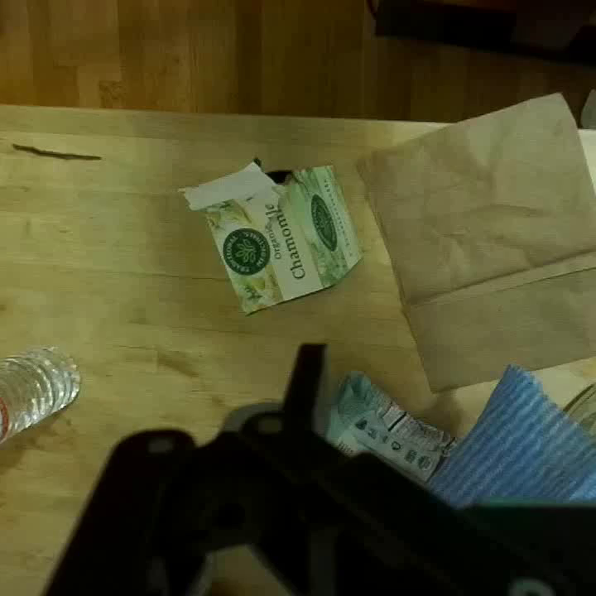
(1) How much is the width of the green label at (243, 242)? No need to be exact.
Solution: My estimate is 32 millimeters.
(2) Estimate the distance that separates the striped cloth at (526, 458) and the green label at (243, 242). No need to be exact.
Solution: Somewhere around 220 millimeters.
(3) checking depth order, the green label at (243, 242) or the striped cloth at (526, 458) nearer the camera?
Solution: the striped cloth
